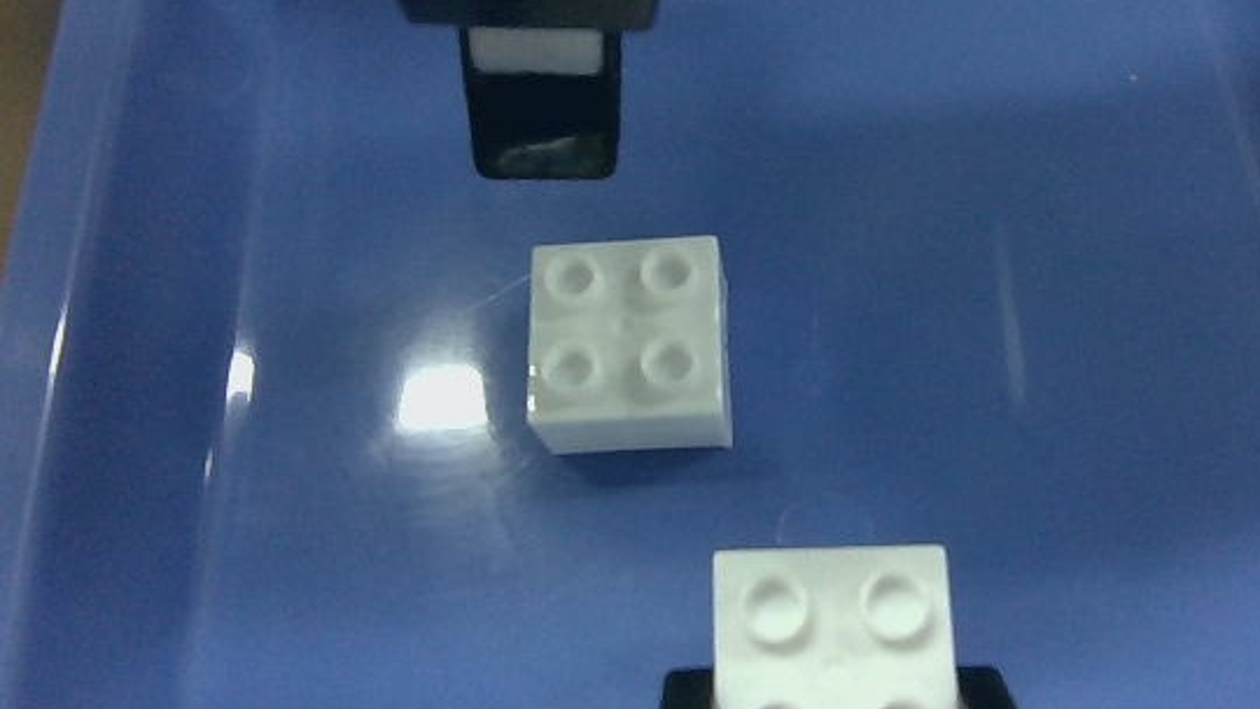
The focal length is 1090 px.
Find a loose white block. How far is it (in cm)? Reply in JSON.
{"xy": [628, 339], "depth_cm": 17.6}
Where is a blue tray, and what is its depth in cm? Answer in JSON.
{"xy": [1123, 253], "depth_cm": 20.1}
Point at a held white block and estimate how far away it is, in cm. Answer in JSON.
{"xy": [831, 661], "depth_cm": 14.1}
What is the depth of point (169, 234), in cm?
19.9
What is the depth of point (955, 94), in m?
0.215
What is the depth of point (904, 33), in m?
0.220
